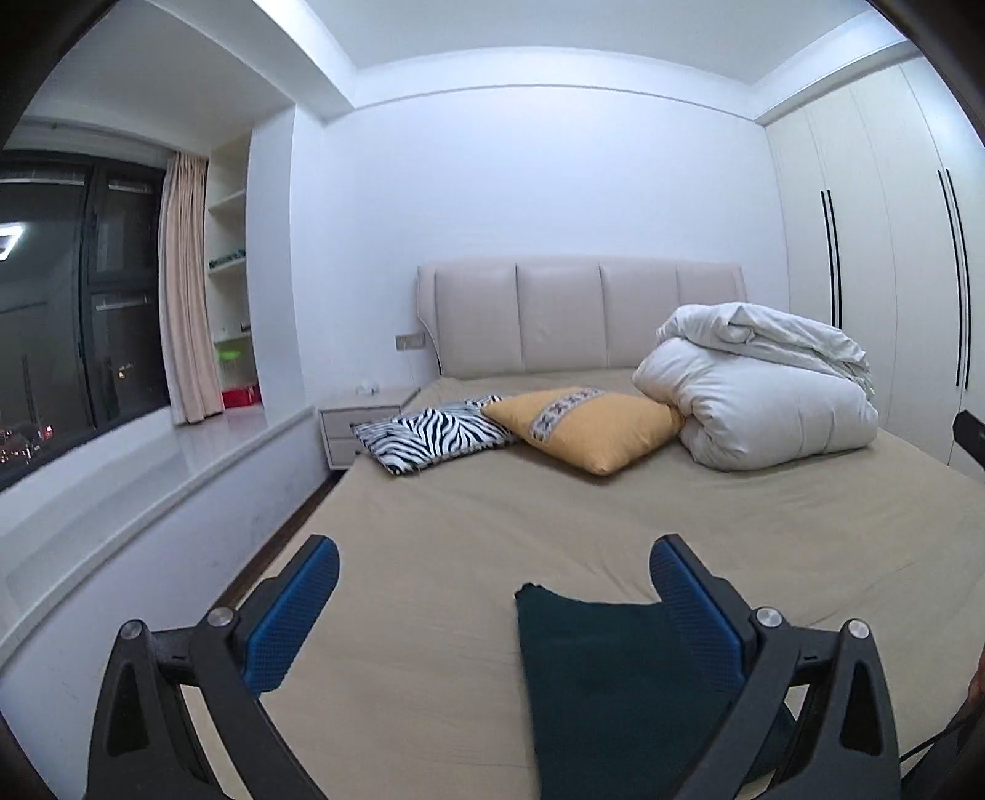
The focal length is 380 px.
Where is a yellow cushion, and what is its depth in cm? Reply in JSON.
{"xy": [593, 429], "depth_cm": 71.6}
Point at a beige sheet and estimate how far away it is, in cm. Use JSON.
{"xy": [401, 698], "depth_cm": 26.8}
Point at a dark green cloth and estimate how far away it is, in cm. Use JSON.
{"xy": [623, 709], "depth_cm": 23.6}
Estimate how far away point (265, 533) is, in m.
1.185
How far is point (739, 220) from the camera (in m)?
1.497
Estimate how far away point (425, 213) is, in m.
1.606
